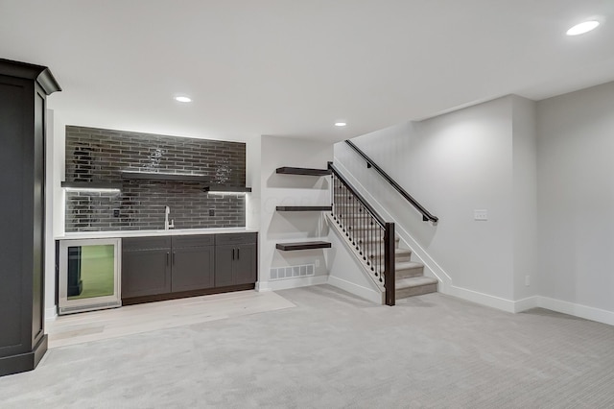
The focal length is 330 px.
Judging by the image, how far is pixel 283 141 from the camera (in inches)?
213

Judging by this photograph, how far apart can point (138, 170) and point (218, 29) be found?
3547 mm

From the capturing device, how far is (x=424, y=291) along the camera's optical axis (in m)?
4.71

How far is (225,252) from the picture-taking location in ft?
16.3

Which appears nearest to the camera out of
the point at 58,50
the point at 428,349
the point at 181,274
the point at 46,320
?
the point at 58,50

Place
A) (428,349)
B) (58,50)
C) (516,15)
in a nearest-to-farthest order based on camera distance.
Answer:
(516,15) → (58,50) → (428,349)

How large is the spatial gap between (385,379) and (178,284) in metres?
3.26

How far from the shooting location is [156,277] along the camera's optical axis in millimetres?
4488

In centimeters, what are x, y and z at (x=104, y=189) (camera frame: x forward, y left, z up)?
(473, 292, 21)

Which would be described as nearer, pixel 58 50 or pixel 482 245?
pixel 58 50

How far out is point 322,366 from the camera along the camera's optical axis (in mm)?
2615

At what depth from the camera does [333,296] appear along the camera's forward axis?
4.75 m

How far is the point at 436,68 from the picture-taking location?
9.16ft

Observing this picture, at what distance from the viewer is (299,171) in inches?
206

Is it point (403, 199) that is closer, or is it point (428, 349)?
point (428, 349)

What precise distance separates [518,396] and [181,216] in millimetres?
4745

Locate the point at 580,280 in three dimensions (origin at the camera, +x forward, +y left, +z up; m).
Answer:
(3.77, -3.14, -0.88)

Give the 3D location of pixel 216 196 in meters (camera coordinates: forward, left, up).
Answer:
(5.58, 1.54, 0.14)

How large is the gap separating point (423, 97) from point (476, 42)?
1159 millimetres

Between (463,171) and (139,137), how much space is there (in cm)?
478

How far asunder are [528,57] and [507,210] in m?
1.95

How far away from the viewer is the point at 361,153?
20.6ft
